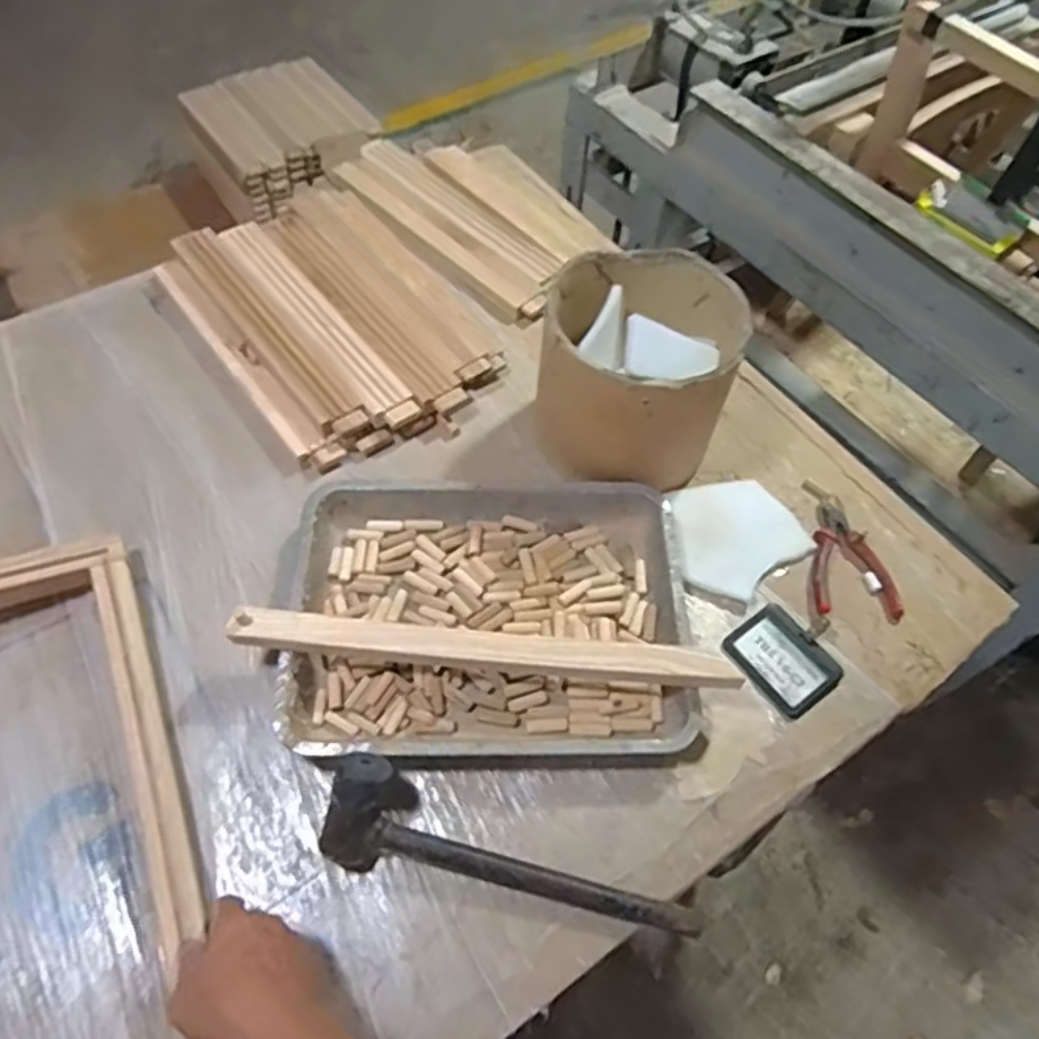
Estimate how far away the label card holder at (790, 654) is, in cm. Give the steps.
Opposite edges: (745, 621), (820, 701)
Actual span across the line of sight ~ 11.2 cm
Apparent span = sqrt((820 - 745)**2 + (701 - 621)**2) = 110 px
Focal length ~ 760 px
Distance = focal length * actual span / apparent span = 760 * 11.2 / 110 = 77.4 cm
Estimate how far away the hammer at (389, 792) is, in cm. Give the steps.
Opposite edges: (319, 841), (700, 915)
Actual span across the line of sight ~ 31.9 cm
Apparent span = sqrt((700 - 319)**2 + (915 - 841)**2) = 388 px
Distance = focal length * actual span / apparent span = 760 * 31.9 / 388 = 62.5 cm
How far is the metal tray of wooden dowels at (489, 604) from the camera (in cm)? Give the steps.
Opposite edges: (278, 693), (700, 693)
Actual span across the line of sight ~ 42.5 cm
Apparent span = 700 - 278 = 422 px
Distance = focal length * actual span / apparent span = 760 * 42.5 / 422 = 76.5 cm
